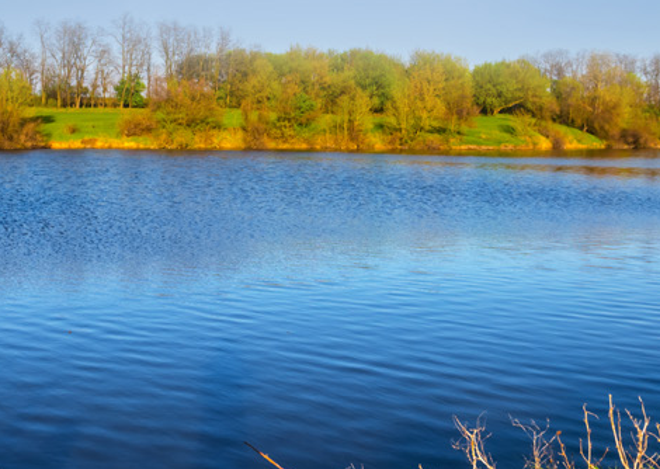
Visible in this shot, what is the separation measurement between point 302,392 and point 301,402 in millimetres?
376

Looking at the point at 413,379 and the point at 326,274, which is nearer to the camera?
the point at 413,379

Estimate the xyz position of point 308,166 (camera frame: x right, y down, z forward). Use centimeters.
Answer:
(-169, -488, 5934)

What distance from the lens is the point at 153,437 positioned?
897cm

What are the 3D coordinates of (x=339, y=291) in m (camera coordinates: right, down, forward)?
(0.17, 1.26, 17.65)

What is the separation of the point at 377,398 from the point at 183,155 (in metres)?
63.4

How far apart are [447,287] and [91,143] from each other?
6500 centimetres

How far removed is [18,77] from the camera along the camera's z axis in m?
77.9

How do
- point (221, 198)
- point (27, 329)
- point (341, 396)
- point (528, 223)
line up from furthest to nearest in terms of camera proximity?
point (221, 198) > point (528, 223) > point (27, 329) > point (341, 396)

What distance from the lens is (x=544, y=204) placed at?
37884 mm

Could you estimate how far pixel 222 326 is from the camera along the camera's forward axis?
14.2m

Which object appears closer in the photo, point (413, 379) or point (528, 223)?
point (413, 379)

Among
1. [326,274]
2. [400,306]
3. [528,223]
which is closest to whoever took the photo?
[400,306]

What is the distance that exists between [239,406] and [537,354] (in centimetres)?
511

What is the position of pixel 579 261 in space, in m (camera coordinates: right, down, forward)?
(6.69, 0.78, 22.52)

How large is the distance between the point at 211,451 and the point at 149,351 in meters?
4.20

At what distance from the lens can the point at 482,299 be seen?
16928 mm

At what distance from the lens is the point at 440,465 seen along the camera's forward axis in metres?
8.29

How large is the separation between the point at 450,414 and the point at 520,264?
12.4m

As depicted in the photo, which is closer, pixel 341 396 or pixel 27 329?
pixel 341 396

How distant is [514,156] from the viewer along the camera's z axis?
261 feet

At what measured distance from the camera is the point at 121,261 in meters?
20.8

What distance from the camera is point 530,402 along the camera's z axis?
1045cm
